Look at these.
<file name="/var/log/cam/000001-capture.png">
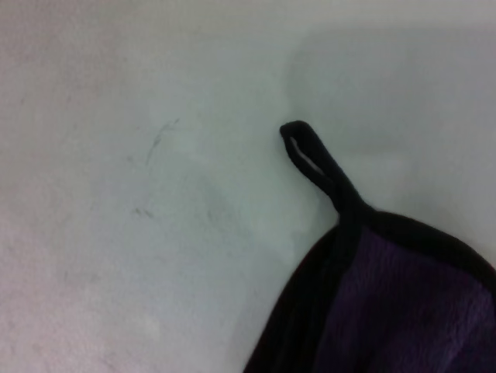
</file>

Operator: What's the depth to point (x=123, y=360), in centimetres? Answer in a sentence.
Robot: I'd say 16.5 centimeters.
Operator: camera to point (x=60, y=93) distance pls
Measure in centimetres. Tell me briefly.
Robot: 16.9 centimeters from the camera.
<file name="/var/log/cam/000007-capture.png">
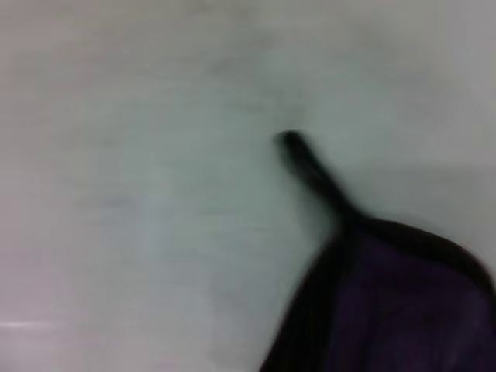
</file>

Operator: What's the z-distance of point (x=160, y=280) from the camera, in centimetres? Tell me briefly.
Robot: 17.3 centimeters, roughly.
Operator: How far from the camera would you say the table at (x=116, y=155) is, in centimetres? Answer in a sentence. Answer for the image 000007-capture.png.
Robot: I'd estimate 17.7 centimeters.
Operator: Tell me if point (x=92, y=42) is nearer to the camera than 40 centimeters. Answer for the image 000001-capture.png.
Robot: Yep.
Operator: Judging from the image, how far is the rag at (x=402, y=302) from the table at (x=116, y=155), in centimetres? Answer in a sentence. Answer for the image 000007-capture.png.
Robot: I'd say 12.5 centimeters.
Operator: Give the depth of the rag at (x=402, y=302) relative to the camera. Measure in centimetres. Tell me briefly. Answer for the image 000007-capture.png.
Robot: 18.7 centimeters from the camera.
